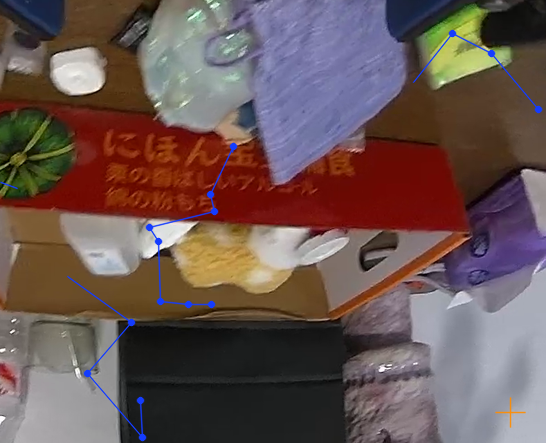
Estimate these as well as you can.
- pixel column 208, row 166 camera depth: 29.1 cm.
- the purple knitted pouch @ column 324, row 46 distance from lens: 19.6 cm.
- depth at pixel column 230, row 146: 30.3 cm.
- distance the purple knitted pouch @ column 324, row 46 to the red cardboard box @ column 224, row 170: 11.6 cm.
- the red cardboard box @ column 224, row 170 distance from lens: 29.3 cm.
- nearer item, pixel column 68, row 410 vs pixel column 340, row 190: Pixel column 340, row 190.
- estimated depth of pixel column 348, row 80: 23.7 cm.
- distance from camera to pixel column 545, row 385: 86.2 cm.
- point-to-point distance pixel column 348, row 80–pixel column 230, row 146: 9.3 cm.
